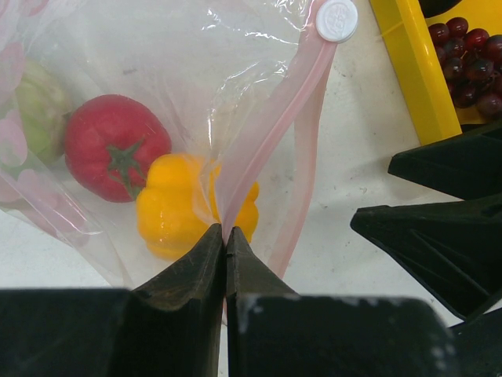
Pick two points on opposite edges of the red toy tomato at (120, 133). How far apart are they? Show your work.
Physical span ≈ 7.4 cm
Edge pixels: (82, 185), (142, 104)
Span in the image = sqrt((142 - 82)^2 + (185 - 104)^2) = 101 px
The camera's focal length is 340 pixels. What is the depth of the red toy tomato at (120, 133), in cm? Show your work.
Depth = focal length * physical span / span in the image = 340 * 7.4 / 101 = 24.9 cm
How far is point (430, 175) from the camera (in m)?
0.246
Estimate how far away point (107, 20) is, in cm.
30.1
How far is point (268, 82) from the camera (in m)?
0.325
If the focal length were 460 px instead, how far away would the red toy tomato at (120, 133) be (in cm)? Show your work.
Depth = focal length * physical span / span in the image = 460 * 7.4 / 101 = 33.7 cm
